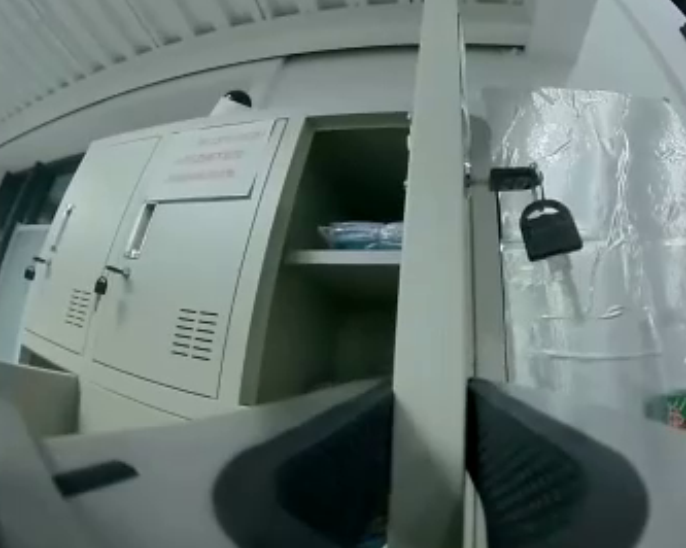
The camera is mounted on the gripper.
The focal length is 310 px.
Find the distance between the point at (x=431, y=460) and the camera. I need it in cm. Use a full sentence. The estimated depth of the point at (x=431, y=460) from the camera is 9.8 cm.
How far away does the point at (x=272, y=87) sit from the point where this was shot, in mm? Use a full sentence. In this image, the depth of the point at (x=272, y=87) is roughly 1258 mm.
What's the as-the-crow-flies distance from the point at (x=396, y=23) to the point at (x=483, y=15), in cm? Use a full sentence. The distance of the point at (x=396, y=23) from the point at (x=483, y=15) is about 37.3 cm.
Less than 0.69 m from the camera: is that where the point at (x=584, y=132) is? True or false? true
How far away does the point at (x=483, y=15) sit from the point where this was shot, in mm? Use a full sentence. The camera sees the point at (x=483, y=15) at a depth of 929 mm.
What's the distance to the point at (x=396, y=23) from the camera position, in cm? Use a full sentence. Looking through the camera, the point at (x=396, y=23) is about 103.9 cm away.
